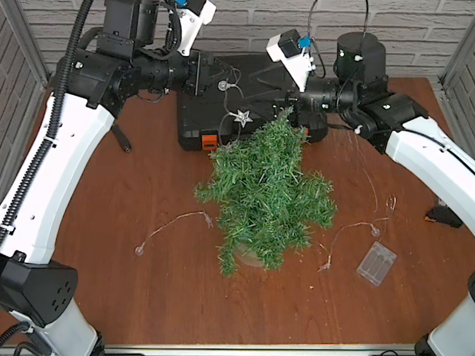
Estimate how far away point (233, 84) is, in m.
0.730
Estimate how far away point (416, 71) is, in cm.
124.8
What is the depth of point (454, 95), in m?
1.250
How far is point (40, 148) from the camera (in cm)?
44.6
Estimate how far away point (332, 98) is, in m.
0.656
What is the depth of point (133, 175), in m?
1.030
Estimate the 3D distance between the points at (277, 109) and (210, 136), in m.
0.373
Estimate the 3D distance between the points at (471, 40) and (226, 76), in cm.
80.4
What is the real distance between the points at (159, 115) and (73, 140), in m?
0.634
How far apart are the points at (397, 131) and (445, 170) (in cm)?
7.8
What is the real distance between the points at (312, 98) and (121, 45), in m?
0.305
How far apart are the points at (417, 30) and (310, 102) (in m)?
0.653
